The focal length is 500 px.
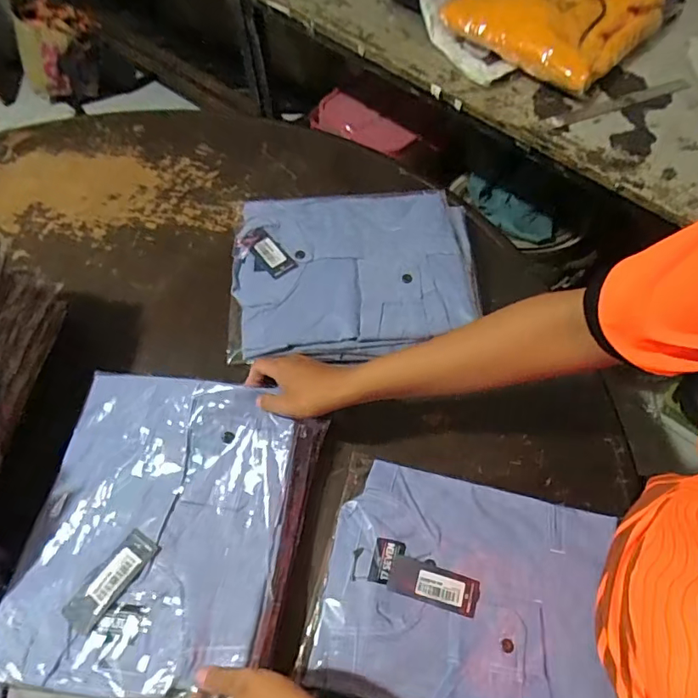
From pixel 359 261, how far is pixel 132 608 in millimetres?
485

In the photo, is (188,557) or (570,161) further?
(570,161)

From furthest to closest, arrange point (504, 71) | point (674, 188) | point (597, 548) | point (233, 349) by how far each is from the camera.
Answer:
point (504, 71) > point (674, 188) > point (233, 349) > point (597, 548)

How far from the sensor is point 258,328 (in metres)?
0.66

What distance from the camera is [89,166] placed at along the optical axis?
2.976 feet

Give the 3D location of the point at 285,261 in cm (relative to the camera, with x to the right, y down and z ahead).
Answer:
(-8.6, -12.0, 70.5)

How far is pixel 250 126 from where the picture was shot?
93.5 cm

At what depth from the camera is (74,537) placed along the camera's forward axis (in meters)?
0.55

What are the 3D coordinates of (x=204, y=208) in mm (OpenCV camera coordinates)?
(-240, -233, 858)

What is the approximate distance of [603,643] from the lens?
0.48 m

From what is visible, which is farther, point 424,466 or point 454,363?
point 424,466

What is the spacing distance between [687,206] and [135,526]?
87.2 cm

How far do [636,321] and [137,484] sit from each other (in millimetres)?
521

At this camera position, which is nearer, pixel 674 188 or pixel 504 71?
pixel 674 188

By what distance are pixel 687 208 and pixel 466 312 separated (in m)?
0.40

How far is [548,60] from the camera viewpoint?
855 millimetres

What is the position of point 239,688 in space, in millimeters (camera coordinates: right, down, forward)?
(-91, 284, 414)

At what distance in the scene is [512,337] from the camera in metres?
0.45

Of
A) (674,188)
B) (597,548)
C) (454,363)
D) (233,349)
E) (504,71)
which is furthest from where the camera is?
(504,71)

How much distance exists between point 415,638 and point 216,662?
0.20 metres

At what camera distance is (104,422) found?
1.986 ft

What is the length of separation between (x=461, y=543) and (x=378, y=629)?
13.0cm

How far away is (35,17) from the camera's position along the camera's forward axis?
6.342 feet
